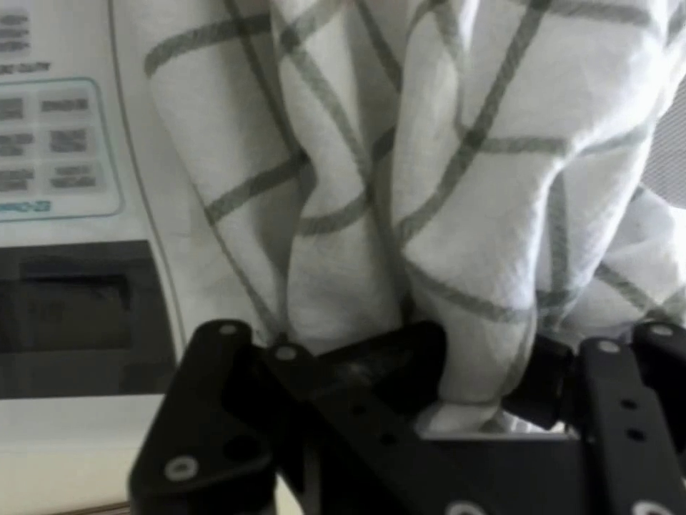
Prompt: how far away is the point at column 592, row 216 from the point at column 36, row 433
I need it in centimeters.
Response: About 17.2 cm apart.

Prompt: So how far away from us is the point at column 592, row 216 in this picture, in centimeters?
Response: I'd say 12.2 cm.

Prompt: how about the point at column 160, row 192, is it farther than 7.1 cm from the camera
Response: Yes

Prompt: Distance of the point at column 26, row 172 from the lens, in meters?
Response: It's 0.163 m away.

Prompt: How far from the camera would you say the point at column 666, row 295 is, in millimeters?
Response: Estimated at 133 mm.

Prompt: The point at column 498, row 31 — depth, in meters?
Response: Roughly 0.118 m.

